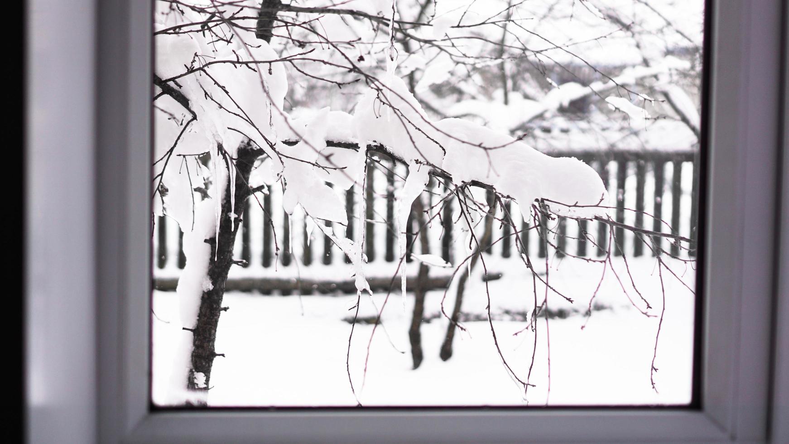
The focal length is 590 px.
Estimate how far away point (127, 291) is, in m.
1.92
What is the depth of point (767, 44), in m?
1.94
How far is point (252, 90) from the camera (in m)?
2.82
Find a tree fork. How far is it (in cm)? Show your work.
Position in the image: (220, 272)
Edges: (194, 388), (248, 142)
Size in the image = √((248 - 194)² + (388 - 142)²) = 252 px
True size ≈ 130.6 cm
Depth = focal length × true size / size in the image = 590 × 130.6 / 252 = 305.8 cm
